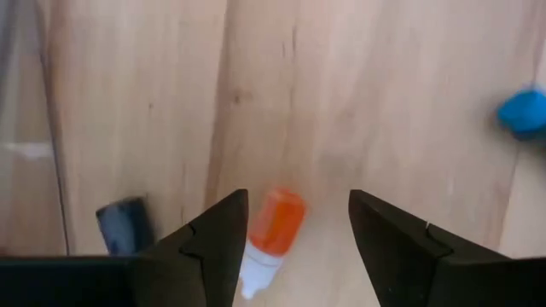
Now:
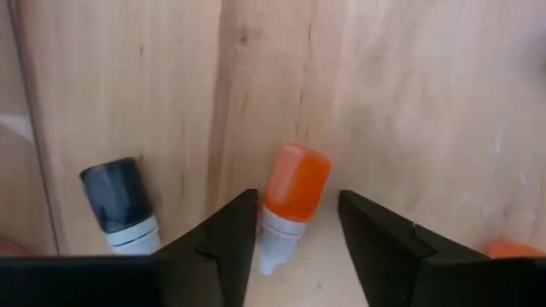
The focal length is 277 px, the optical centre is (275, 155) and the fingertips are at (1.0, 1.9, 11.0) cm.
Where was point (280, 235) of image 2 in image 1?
[260, 266]
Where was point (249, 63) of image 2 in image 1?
[241, 119]
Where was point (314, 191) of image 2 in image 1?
[292, 230]
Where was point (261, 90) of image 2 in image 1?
[251, 142]
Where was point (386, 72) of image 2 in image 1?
[356, 129]
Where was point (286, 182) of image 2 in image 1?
[268, 222]
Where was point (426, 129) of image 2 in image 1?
[389, 176]
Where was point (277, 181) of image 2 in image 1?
[261, 220]
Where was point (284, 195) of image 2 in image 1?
[267, 232]
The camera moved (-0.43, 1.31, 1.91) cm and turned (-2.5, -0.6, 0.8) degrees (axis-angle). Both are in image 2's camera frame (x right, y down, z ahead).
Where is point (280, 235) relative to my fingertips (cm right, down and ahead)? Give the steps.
In image 1: (260, 266)
Lens distortion: small
With the camera's turn undone = (260, 266) rotated by (2.5, 0.6, -0.8) degrees = (265, 252)
Shift in y = 252 - 235 = 17 px
Pixels from centre = 252 - 155 = 97 px
Depth = (focal length * move down - pixels from centre * move ahead) / shift = (277 * 1.31 - 97 * 1.91) / 17 = (362.87 - 185.27) / 17 = 177.6 / 17 = 10.4 cm
Right of the camera = (x - centre x) * depth / focal length = (280 - 275) * 10.4 / 277 = 0.2 cm
Down from the camera = (y - centre y) * depth / focal length = (235 - 155) * 10.4 / 277 = 3.0 cm
From the fingertips = (right, down, depth) - fingertips = (0.2, 3.0, 10.4) - (1.0, 1.9, 11.0) = (-0.8, 1.1, -0.6) cm
If I closed now, would that point be between the fingertips? yes
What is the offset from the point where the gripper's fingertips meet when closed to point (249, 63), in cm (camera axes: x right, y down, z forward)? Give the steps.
In image 1: (241, 119)
Lens distortion: small
With the camera's turn undone = (241, 119) rotated by (2.5, 0.6, -0.8) degrees = (243, 107)
Shift in y = 107 - 63 = 44 px
Pixels from centre = 107 - 155 = -48 px
Depth = (focal length * move down - pixels from centre * move ahead) / shift = (277 * 1.31 - (-48) * 1.91) / 44 = (362.87 - (-91.68)) / 44 = 454.55 / 44 = 10.3 cm
Right of the camera = (x - centre x) * depth / focal length = (249 - 275) * 10.3 / 277 = -1.0 cm
Down from the camera = (y - centre y) * depth / focal length = (63 - 155) * 10.3 / 277 = -3.4 cm
From the fingertips = (right, down, depth) - fingertips = (-1.0, -3.4, 10.3) - (1.0, 1.9, 11.0) = (-2.0, -5.3, -0.7) cm
If I closed now, would that point be between the fingertips? no
